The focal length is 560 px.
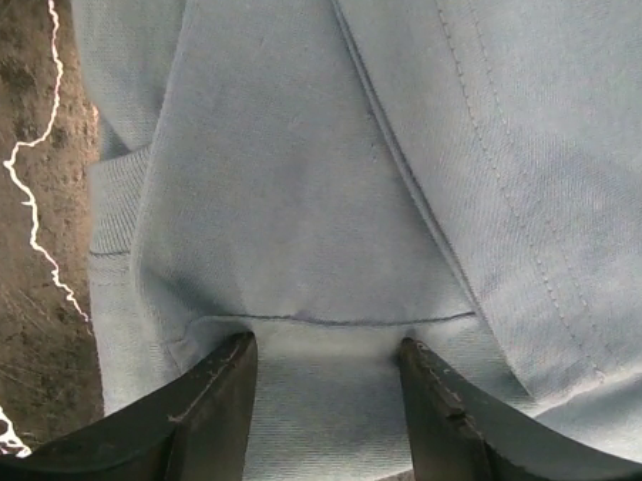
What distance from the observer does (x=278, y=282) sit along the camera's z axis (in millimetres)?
135

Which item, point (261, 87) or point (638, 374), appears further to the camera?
point (638, 374)

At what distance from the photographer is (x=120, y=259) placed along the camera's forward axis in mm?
131

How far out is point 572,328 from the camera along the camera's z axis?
14.1cm

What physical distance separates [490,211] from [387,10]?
0.051m

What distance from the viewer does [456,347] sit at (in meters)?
0.146

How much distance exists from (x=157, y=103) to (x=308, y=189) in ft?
0.122

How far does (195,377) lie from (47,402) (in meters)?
0.077

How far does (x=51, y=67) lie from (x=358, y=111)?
67 millimetres

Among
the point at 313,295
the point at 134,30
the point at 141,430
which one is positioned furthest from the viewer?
the point at 313,295

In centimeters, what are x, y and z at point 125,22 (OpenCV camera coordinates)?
(-3.9, -4.3, 11.4)

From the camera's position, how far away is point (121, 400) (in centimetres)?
15.1

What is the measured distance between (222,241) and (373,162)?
3.9 centimetres

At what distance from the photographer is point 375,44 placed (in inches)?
4.69

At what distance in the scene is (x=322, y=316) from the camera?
140 millimetres

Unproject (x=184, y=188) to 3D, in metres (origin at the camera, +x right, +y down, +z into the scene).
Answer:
(-0.030, -0.011, 0.122)

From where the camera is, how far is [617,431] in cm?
15.8

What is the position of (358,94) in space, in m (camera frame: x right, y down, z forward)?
(0.008, -0.032, 0.124)

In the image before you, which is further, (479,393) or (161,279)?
(161,279)

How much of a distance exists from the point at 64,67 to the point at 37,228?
0.040 m

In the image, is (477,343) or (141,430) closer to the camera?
(141,430)

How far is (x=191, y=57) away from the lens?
0.379ft

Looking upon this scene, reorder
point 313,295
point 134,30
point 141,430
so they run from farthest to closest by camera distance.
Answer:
point 313,295 > point 134,30 > point 141,430
